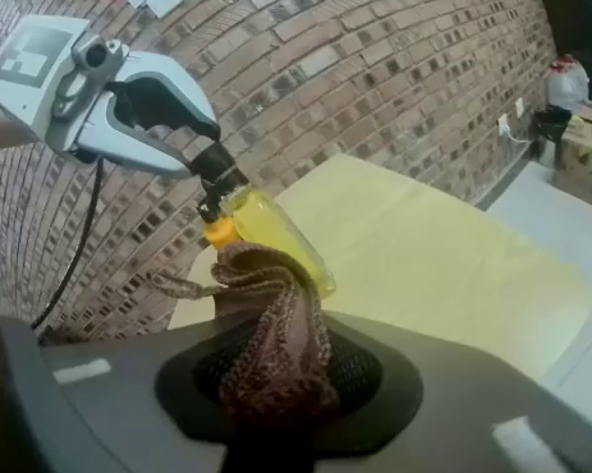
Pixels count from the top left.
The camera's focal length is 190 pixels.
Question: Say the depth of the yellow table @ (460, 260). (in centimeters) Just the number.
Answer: 16.1

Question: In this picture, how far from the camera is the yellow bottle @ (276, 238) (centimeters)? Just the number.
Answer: 17.7

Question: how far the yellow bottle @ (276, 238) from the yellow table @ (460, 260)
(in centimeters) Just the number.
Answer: 18.5

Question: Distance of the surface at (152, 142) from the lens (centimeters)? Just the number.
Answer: 11.3

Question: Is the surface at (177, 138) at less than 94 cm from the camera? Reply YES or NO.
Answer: YES

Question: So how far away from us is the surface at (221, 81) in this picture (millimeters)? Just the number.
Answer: 402

